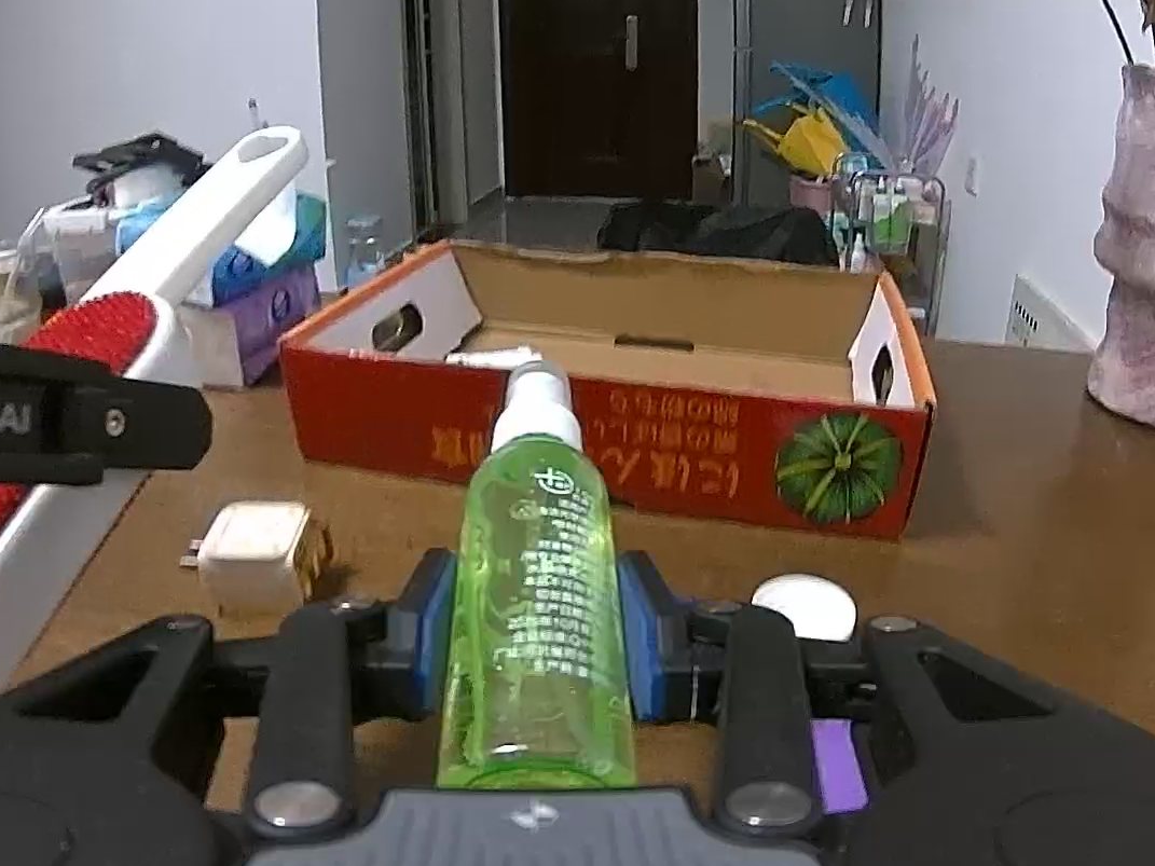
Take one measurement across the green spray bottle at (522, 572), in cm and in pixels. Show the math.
Physical span ≈ 2.7 cm
Edge pixels: (455, 572), (617, 572)
Span in pixels = 617 − 455 = 162 px
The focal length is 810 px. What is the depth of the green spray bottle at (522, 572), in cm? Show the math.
Distance = focal length × physical span / span in pixels = 810 × 2.7 / 162 = 13.5 cm
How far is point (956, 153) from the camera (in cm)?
174.1
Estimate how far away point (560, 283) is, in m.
0.592
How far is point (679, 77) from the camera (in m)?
4.399
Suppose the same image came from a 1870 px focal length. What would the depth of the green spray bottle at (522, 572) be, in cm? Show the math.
Distance = focal length × physical span / span in pixels = 1870 × 2.7 / 162 = 31.2 cm
